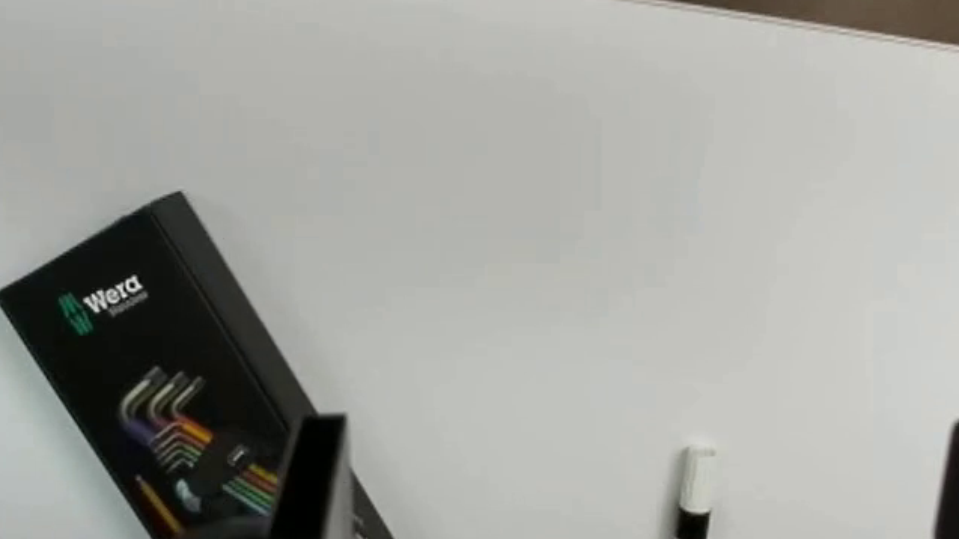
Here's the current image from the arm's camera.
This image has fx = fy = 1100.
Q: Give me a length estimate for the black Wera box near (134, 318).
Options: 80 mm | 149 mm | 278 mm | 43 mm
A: 149 mm
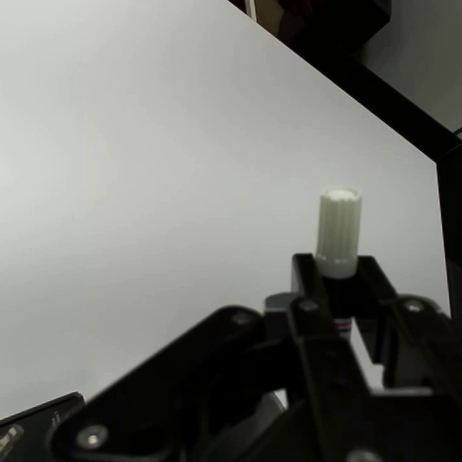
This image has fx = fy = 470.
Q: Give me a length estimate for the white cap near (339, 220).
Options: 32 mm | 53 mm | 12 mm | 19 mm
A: 32 mm
